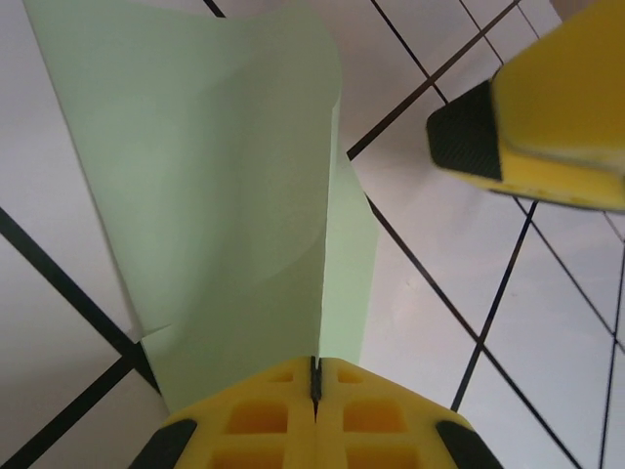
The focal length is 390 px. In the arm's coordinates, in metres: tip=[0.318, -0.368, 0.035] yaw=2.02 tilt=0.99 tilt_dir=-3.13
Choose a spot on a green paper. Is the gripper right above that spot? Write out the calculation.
Green paper: at (200, 117)
Spot straight below the gripper: (269, 381)
Gap right in the image ~ -0.031 m
Gap up in the image ~ 0.081 m
Image right, in the arm's axes = (cos(yaw), sin(yaw)) = (cos(2.02), sin(2.02)) = (-0.434, 0.901)
Image up, in the arm's axes = (-sin(yaw), cos(yaw)) = (-0.901, -0.434)
Move = gap right * image right + gap up * image up = -0.031 * (-0.434, 0.901) + 0.081 * (-0.901, -0.434) = (-0.060, -0.063) m
New position = tip + move = (0.318, -0.368) + (-0.060, -0.063) = (0.258, -0.431) m
Length of the move = sqrt((-0.060)**2 + (-0.063)**2) = 0.087 m
Lined up (within 0.02 m)? 0.087 >= 0.02, so no
